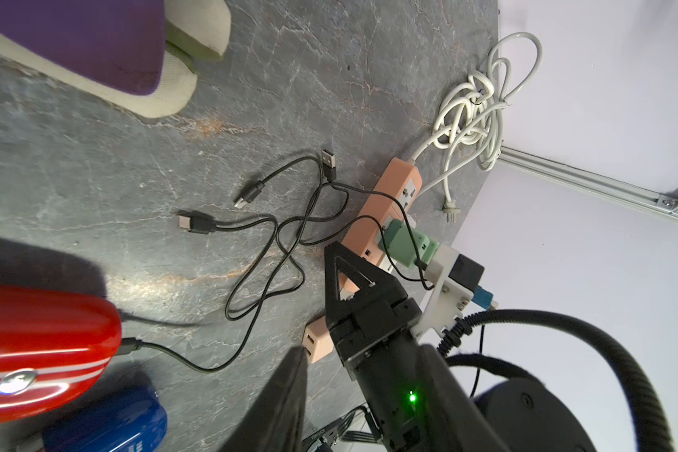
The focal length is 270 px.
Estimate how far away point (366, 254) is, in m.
0.320
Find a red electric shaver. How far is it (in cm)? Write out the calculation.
Location: (37, 345)
Endpoints: (43, 289), (43, 413)
Span in pixels = 413 - 289 = 124 px
Actual span: about 5.6 cm
Distance from the camera = focal length * actual span / span in pixels = 270 * 5.6 / 124 = 12.2 cm
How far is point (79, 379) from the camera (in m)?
0.135
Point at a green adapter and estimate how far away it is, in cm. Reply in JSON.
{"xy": [406, 245], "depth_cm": 31.1}
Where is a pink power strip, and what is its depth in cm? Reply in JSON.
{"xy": [389, 202], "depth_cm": 31.7}
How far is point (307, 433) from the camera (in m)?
0.480
